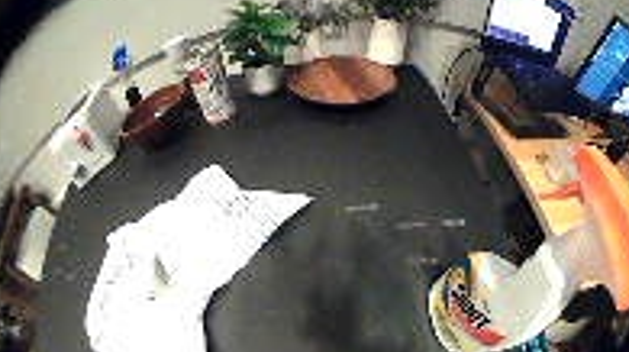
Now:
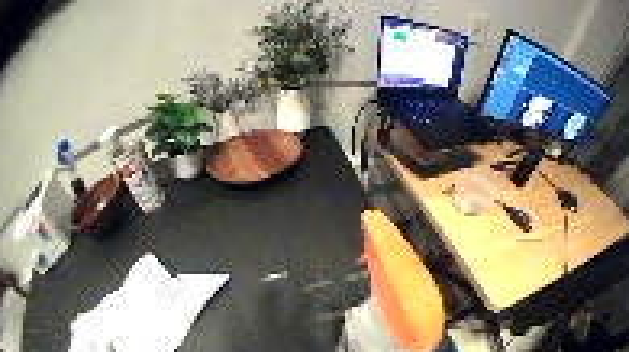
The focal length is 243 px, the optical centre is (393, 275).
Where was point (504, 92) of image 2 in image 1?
[601, 73]
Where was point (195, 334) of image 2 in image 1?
[262, 257]
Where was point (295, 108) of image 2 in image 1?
[390, 40]
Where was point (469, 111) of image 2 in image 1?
[566, 82]
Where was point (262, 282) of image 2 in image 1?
[344, 212]
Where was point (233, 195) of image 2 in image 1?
[316, 117]
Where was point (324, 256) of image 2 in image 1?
[415, 196]
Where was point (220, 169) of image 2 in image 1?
[304, 87]
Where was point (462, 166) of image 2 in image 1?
[555, 135]
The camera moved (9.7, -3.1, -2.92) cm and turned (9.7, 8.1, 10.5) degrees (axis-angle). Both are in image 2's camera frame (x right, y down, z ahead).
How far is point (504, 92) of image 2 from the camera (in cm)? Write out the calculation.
Same point in image 1: (601, 73)
Lens distortion: too large to triangulate
Depth ≈ 76.3 cm
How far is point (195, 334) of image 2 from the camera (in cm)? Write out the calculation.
Same point in image 1: (262, 257)
Lens distortion: too large to triangulate
Depth ≈ 32.8 cm
